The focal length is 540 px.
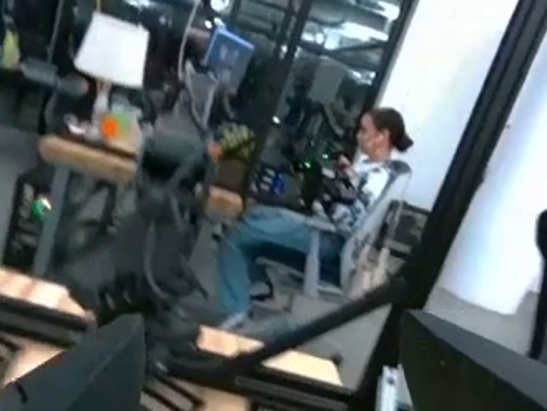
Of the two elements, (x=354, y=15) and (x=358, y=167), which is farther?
(x=354, y=15)

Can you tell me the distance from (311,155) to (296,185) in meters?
0.146

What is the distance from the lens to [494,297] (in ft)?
15.440

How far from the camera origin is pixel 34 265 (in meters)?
2.539

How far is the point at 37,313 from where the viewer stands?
2.532 ft

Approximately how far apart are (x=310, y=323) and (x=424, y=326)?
70.8 cm

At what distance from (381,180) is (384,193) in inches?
3.08

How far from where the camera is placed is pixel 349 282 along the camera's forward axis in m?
2.457

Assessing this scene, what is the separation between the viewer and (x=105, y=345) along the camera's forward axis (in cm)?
8.5

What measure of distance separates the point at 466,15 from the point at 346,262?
303.2 cm

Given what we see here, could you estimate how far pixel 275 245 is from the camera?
2624 mm

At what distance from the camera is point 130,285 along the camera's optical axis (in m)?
0.512

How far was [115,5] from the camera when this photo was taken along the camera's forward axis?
4.584 meters

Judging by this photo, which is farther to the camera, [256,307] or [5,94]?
[5,94]

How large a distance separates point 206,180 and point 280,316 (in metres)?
2.300

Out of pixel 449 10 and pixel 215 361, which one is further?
pixel 449 10

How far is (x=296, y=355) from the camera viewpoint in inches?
38.12

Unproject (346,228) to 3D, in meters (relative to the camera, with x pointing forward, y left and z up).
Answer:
(2.431, -0.318, -0.107)

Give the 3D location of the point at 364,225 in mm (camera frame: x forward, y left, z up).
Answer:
(2405, -393, -92)

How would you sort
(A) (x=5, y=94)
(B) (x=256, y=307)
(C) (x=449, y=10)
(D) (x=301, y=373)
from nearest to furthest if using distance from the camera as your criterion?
(D) (x=301, y=373), (B) (x=256, y=307), (C) (x=449, y=10), (A) (x=5, y=94)

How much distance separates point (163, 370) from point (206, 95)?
0.388 metres

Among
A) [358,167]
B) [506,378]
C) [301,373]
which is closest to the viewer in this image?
[506,378]

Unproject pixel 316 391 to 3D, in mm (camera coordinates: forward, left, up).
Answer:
(842, -67, -295)
